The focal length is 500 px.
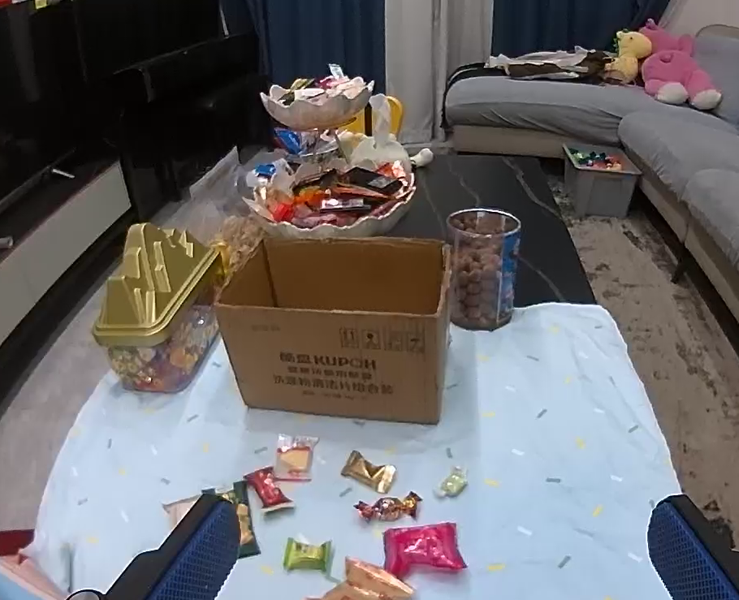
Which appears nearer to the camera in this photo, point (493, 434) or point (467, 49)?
point (493, 434)

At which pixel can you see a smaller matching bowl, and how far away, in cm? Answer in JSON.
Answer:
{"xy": [317, 103], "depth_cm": 77.2}

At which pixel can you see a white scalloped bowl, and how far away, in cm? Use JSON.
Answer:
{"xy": [330, 200], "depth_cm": 78.4}

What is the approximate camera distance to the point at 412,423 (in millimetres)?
546

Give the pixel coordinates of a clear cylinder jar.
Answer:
(484,269)

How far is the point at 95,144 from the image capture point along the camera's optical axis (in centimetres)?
181.8

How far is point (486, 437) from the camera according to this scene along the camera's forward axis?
51.9 centimetres

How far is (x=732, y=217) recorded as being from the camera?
994 millimetres

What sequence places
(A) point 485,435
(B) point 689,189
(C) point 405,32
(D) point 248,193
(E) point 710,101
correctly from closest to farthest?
(A) point 485,435
(D) point 248,193
(B) point 689,189
(E) point 710,101
(C) point 405,32

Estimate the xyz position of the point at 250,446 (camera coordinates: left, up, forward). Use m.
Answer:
(0.138, -0.162, 0.539)

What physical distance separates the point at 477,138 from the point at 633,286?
98.2cm

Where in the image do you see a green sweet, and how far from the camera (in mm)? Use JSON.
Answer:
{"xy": [308, 555], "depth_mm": 408}

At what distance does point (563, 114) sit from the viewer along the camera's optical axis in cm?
189.6

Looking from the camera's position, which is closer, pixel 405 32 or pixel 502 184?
pixel 502 184

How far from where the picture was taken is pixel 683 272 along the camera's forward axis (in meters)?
1.44

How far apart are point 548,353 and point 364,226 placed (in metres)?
0.33

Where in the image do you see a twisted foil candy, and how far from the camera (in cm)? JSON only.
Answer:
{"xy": [386, 507], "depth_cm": 44.4}

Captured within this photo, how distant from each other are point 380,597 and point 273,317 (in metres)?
0.28

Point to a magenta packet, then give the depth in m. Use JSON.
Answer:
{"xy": [423, 547], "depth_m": 0.391}

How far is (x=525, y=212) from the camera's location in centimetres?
98.7

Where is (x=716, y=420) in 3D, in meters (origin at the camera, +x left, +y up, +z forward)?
(-0.813, -0.272, 0.951)

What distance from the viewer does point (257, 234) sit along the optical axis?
36.74 inches

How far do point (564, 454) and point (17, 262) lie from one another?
1.55 meters
